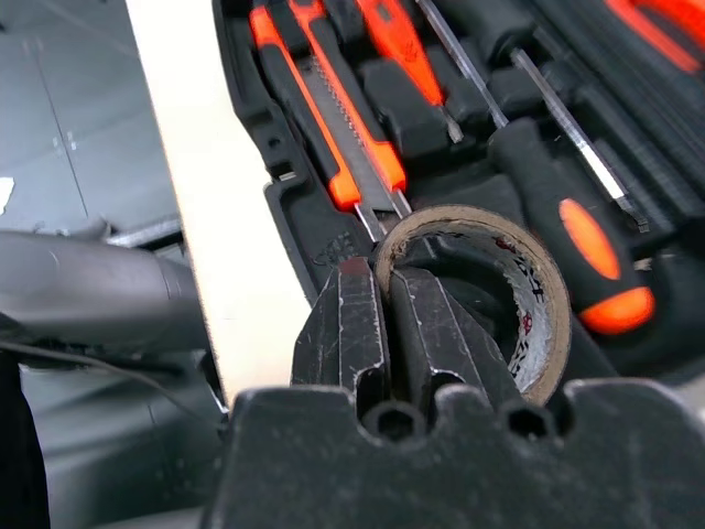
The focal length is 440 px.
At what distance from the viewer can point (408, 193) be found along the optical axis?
0.173 metres

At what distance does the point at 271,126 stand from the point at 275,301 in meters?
0.068

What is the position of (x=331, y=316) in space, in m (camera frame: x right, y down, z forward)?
(-0.003, 0.009, 0.075)

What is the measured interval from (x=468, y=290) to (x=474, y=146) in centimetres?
6.4

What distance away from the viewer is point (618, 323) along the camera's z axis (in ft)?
0.454

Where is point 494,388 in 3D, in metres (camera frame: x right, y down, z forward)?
(0.021, 0.018, 0.062)

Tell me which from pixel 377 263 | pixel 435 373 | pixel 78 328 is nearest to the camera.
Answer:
pixel 435 373

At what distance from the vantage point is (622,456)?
4.6 centimetres

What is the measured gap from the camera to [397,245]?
103mm

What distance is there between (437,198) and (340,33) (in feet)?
0.329

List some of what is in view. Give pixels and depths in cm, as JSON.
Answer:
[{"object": "small grey tape roll", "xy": [485, 291], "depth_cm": 14.5}]

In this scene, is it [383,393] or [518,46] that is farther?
[518,46]

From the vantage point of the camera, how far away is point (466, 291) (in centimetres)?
14.6

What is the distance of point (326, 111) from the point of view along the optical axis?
7.15 inches

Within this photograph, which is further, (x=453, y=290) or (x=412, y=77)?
(x=412, y=77)

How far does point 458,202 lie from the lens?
15.5 centimetres

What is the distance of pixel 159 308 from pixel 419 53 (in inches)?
12.75

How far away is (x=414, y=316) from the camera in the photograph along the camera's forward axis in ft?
0.240
